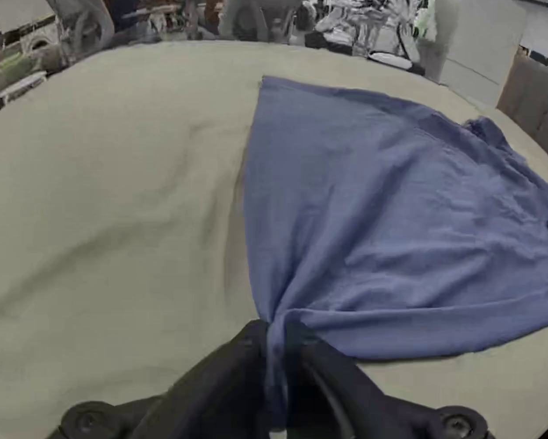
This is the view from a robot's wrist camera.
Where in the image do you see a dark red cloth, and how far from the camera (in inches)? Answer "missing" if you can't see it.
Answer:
missing
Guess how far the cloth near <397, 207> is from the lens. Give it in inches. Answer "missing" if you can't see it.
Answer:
That's 8.0 inches.
